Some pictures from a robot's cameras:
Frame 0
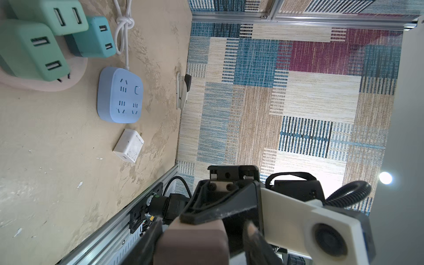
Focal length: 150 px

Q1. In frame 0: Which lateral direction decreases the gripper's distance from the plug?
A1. left

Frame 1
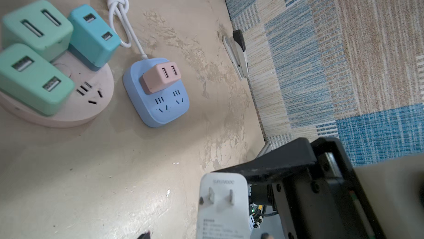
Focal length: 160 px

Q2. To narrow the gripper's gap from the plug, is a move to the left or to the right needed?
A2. left

